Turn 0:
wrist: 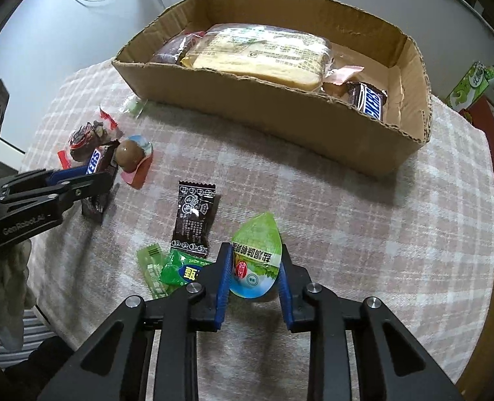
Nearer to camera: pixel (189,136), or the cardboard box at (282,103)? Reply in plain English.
The cardboard box at (282,103) is nearer.
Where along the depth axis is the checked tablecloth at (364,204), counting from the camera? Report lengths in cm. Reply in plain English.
The checked tablecloth at (364,204) sits about 13.1 cm away.
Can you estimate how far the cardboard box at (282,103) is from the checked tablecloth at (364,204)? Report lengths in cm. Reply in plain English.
Roughly 9.3 cm.
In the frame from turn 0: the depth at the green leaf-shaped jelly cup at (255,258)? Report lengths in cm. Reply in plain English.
Close to 10.5 cm.
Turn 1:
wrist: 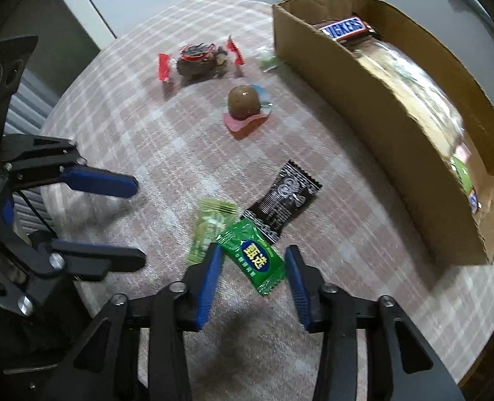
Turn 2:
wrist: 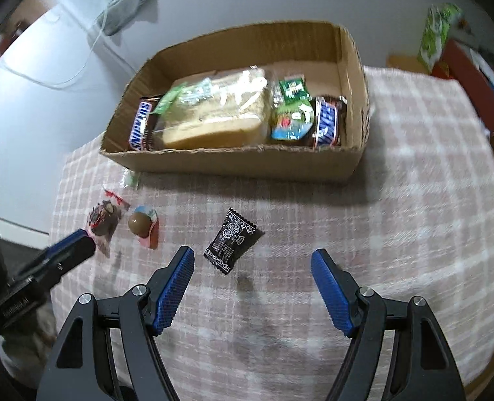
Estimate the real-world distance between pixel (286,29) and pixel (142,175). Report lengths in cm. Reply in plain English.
Approximately 24.5 cm.
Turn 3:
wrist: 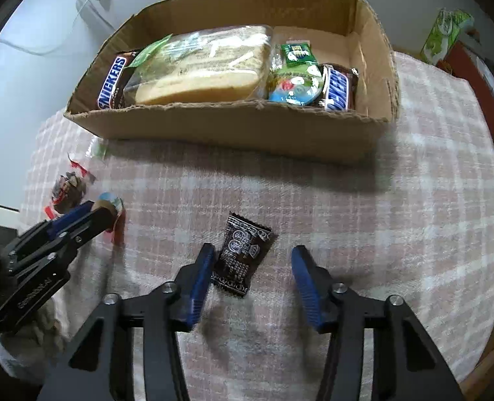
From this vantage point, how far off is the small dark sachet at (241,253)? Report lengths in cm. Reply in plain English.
I'd say 12.6 cm.
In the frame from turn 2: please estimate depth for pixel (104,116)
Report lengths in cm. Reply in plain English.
It's about 50.0 cm away.
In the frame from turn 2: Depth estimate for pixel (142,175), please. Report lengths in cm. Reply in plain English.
Depth: 22.7 cm.
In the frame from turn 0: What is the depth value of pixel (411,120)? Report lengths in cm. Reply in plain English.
Around 9.6 cm.
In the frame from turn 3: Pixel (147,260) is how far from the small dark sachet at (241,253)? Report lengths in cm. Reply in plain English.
approx 7.9 cm
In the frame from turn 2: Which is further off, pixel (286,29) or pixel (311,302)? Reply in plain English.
Pixel (286,29) is the more distant one.
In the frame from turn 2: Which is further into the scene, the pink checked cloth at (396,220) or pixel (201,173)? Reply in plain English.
Pixel (201,173) is the more distant one.
